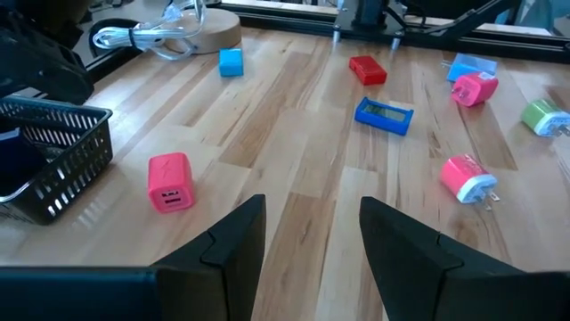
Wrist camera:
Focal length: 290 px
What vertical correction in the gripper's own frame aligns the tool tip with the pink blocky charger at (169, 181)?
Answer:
1.5 inches down
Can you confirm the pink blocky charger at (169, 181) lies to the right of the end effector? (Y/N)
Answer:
N
